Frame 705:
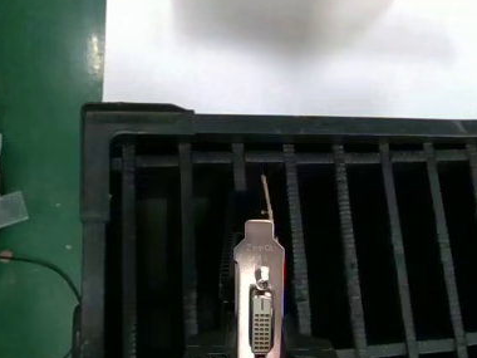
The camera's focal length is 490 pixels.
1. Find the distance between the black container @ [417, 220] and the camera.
around 41.3 centimeters
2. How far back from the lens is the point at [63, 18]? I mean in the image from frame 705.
around 119.1 centimeters
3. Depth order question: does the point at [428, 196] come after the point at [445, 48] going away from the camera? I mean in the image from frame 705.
no
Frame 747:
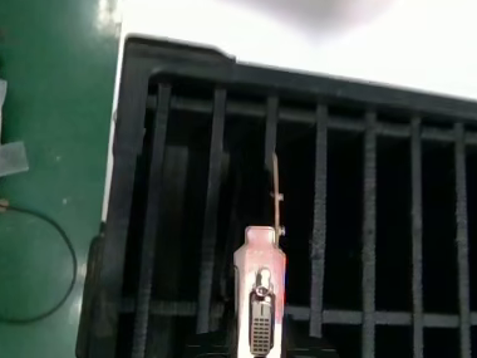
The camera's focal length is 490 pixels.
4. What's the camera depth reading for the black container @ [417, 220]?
around 37.9 centimeters
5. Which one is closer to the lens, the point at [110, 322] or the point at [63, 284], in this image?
the point at [110, 322]
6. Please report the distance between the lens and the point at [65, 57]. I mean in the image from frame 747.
around 112.2 centimeters
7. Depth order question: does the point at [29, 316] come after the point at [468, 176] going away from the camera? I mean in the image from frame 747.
yes
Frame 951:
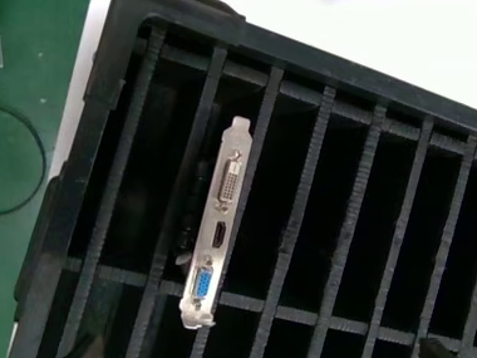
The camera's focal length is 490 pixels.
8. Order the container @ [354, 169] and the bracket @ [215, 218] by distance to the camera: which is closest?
the bracket
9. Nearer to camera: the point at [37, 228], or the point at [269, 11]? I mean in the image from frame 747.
the point at [269, 11]
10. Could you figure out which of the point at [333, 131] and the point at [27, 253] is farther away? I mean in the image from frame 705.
the point at [27, 253]
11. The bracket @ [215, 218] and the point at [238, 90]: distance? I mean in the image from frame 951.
around 8.4 centimeters
